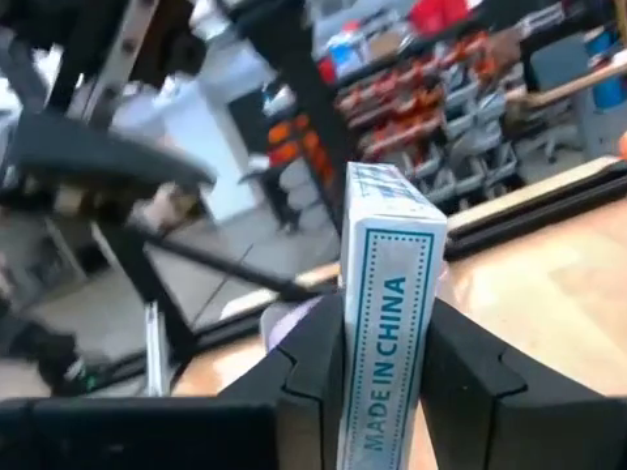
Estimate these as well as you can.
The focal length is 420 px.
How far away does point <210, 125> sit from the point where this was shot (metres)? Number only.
5.018
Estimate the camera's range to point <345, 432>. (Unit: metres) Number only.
0.095
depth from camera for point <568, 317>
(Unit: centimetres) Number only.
37.6
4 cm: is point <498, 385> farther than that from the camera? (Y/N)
Y.
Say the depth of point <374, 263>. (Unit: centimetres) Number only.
8.3
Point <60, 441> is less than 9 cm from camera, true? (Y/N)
Y.
